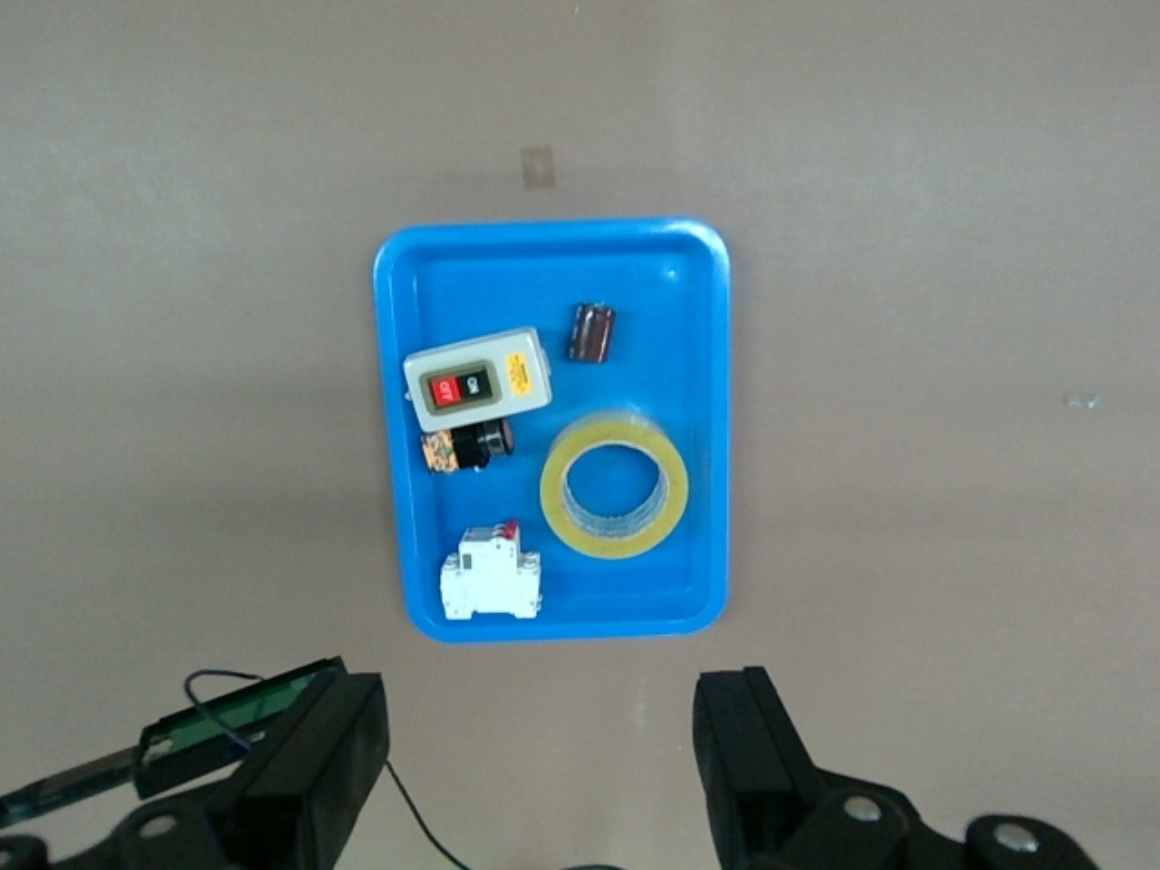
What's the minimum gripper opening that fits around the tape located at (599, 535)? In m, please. Probably around 0.111 meters.
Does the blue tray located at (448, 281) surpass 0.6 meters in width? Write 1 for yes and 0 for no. 0
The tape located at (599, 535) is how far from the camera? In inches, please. Estimated at 21.7 inches.
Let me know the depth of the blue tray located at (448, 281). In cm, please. Estimated at 54.5 centimeters.
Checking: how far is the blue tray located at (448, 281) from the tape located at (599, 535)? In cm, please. Around 22.9 centimeters, point to point.
